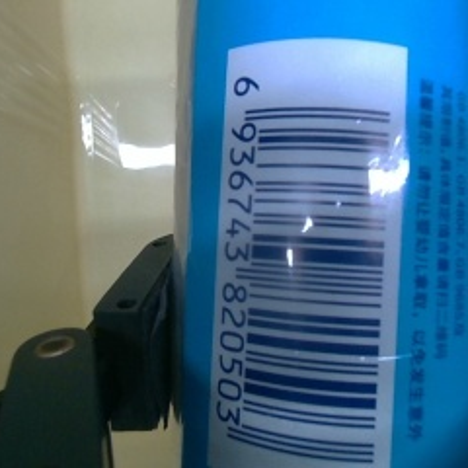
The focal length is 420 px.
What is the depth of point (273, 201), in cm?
6.1
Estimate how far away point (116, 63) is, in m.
0.281
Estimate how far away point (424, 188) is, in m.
0.061
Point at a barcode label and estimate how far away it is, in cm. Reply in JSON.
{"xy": [314, 158], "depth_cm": 6.0}
